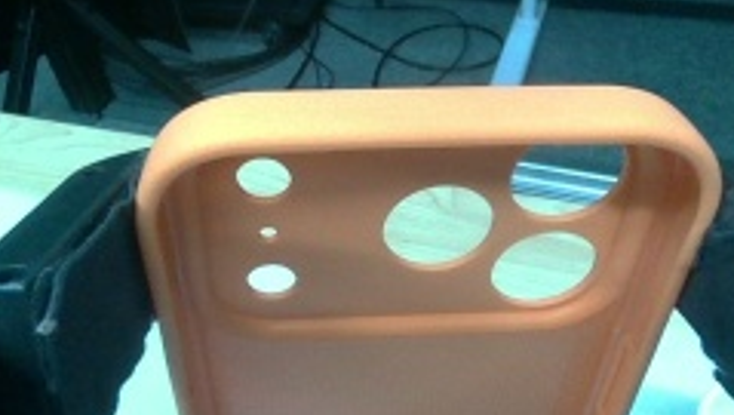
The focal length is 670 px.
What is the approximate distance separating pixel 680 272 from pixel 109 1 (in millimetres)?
1581

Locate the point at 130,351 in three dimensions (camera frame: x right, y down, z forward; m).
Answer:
(-0.029, 0.018, 0.083)

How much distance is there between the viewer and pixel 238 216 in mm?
88

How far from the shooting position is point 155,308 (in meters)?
0.089

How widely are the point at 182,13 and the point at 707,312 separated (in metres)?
1.721

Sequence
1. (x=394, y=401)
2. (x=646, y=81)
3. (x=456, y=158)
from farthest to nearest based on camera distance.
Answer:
(x=646, y=81), (x=394, y=401), (x=456, y=158)

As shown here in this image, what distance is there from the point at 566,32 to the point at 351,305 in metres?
1.725

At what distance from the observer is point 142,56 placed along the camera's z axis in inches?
58.25

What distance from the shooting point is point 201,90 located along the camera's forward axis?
5.264 feet

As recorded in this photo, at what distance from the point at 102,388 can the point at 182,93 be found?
5.020ft

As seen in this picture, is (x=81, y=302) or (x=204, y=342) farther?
(x=204, y=342)

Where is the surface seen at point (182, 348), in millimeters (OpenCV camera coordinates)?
(-25, 19, 93)

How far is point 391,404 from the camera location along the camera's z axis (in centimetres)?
11.0

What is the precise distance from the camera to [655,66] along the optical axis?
1.559 meters

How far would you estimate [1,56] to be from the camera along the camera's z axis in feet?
4.669

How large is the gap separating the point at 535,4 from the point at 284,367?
1698mm

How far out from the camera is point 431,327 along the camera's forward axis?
99 mm

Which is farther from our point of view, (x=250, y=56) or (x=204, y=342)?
(x=250, y=56)

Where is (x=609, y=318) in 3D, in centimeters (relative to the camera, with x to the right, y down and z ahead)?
(3.5, 1.6, 9.9)

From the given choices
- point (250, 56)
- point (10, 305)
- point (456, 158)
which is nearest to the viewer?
point (10, 305)

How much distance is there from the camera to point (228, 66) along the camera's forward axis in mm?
1641

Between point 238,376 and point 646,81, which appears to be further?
point 646,81
